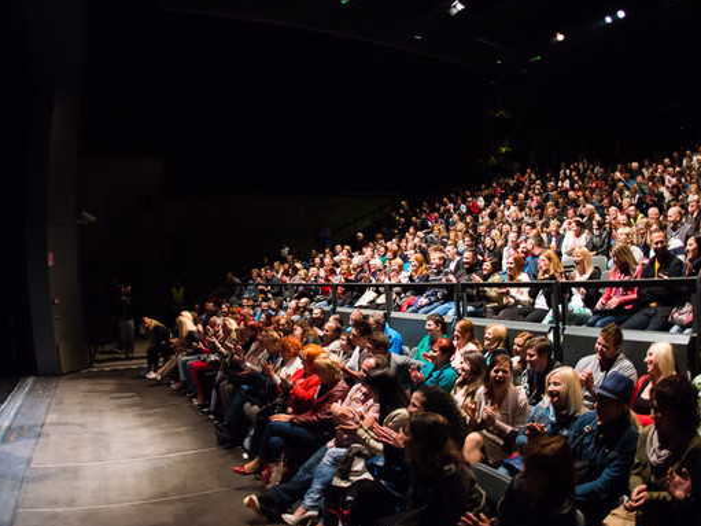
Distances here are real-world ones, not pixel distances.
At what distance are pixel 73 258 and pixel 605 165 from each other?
13.3m

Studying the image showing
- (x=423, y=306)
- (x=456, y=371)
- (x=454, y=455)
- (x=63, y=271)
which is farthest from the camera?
(x=63, y=271)

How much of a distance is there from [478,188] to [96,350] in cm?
1193

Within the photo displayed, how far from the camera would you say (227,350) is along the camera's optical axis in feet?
26.7

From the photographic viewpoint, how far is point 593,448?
300cm

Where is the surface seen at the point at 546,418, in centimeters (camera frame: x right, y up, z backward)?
(117, -92, -343)

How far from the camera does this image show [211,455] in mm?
6128

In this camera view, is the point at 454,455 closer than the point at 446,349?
Yes

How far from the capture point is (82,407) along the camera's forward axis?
848 cm

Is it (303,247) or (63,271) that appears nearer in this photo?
(63,271)

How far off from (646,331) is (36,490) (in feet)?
16.8

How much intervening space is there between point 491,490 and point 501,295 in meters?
3.39

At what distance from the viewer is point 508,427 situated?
361cm

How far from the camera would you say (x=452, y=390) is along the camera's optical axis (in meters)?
4.53

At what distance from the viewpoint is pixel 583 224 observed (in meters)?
8.86

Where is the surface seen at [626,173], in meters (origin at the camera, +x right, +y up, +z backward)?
(6.27, 2.02, -12.88)

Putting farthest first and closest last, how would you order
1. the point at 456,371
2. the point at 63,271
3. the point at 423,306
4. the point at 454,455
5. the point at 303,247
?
the point at 303,247 > the point at 63,271 > the point at 423,306 > the point at 456,371 > the point at 454,455

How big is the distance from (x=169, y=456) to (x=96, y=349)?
9.06 meters

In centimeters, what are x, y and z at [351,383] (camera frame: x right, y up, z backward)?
(2, -101, -496)

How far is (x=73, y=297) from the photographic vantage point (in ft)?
38.1

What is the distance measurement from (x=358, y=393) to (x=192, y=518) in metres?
1.52

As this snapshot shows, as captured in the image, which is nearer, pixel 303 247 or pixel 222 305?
pixel 222 305

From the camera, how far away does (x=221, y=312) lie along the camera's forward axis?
11.0 m
